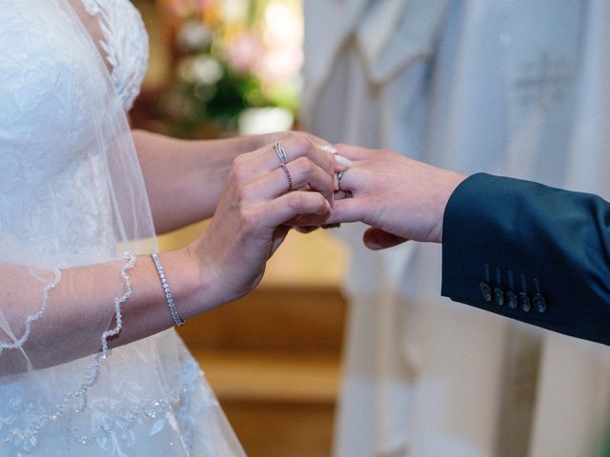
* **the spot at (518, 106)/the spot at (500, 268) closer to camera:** the spot at (500, 268)
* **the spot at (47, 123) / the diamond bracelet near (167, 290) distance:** 6.5 inches
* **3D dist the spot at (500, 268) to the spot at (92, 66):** 14.6 inches
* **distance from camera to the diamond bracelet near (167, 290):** 37.5 inches
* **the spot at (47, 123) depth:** 38.7 inches
